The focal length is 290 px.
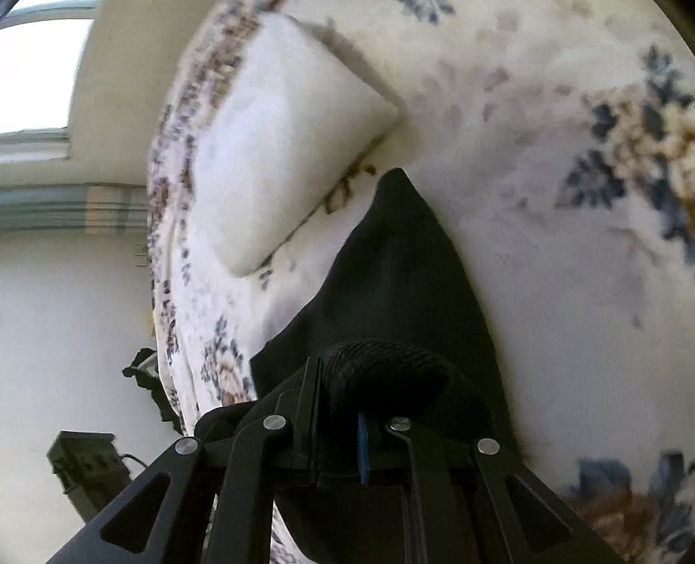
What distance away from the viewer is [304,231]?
248mm

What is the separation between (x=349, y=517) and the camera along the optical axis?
0.114 meters

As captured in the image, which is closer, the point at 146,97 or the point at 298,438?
the point at 298,438

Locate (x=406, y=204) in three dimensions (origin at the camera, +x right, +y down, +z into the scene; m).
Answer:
(0.040, -0.051, 0.183)

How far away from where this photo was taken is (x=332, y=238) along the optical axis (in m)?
0.224

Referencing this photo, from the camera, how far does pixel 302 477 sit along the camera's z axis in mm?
62

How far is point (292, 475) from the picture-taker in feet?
0.202

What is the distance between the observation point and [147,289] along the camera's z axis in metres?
1.372

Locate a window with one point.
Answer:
[22, 56]

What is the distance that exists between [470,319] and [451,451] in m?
0.104

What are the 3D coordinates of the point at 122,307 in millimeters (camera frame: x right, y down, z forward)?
(-1261, 137, 1236)

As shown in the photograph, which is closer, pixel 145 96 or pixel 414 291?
pixel 414 291

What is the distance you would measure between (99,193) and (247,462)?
162.4cm

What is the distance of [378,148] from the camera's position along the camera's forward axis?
0.648 ft

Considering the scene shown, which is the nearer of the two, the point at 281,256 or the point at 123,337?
the point at 281,256

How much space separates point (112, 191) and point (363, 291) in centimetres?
155.9

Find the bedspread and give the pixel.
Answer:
(548, 209)

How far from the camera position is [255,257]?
0.294 meters

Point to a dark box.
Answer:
[87, 461]

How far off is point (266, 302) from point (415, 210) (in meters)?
0.185
